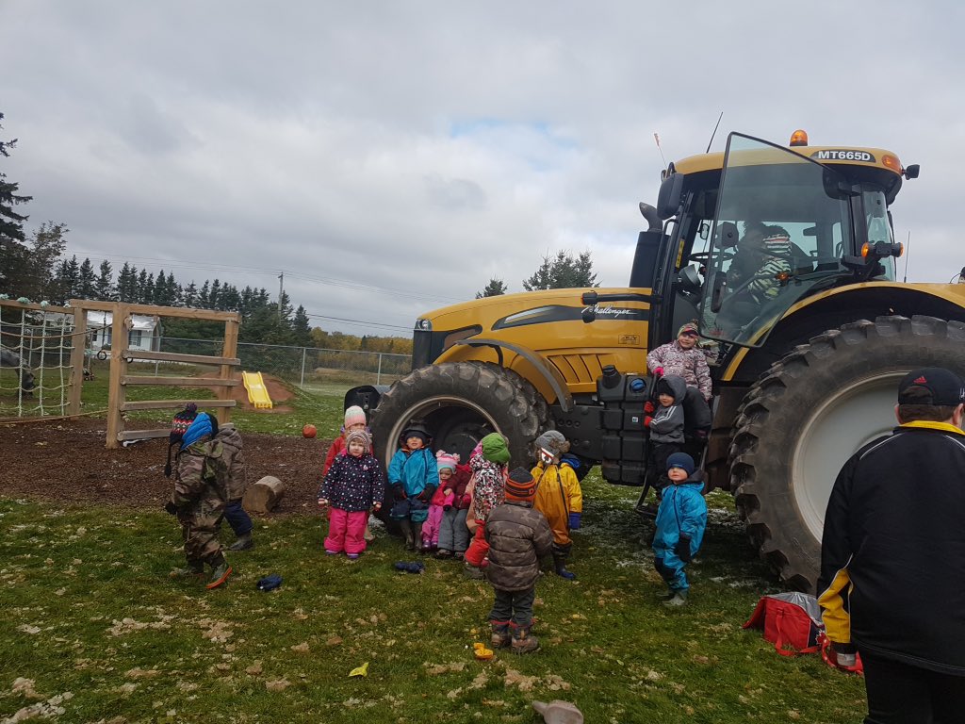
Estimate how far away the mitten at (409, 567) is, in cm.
497.3
